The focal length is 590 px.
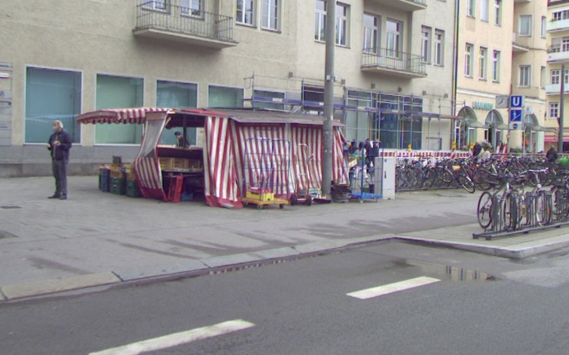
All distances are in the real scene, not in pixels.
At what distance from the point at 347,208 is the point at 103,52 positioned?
12.1 metres

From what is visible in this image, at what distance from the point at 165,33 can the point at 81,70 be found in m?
3.53

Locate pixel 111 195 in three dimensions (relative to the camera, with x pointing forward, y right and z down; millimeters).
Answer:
(14338, -4306, 437)

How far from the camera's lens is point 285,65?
90.6 ft

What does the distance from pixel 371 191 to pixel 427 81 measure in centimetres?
2269

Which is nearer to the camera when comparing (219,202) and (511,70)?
(219,202)

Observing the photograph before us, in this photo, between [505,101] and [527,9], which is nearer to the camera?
[505,101]

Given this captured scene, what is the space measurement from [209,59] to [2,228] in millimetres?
16567

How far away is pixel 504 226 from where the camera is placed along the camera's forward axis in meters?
11.6

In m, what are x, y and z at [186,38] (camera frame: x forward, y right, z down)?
(22.93, -3.93, -5.33)

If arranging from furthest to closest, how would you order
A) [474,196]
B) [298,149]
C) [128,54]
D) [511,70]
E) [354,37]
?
[511,70] > [354,37] > [128,54] > [474,196] > [298,149]

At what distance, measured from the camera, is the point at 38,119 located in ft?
64.5

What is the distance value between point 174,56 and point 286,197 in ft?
36.9

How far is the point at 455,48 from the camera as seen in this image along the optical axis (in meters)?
38.6

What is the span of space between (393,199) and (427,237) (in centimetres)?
615

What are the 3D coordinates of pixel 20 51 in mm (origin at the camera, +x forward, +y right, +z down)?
(18755, -8802, -4046)

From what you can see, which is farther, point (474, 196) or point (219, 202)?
point (474, 196)

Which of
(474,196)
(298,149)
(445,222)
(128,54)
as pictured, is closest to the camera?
(445,222)

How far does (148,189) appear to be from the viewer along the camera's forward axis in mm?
14297

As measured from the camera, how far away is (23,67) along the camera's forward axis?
18.9 m

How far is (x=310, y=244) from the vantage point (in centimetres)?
876

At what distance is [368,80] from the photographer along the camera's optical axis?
32276 millimetres

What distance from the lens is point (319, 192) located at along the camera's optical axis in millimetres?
14681
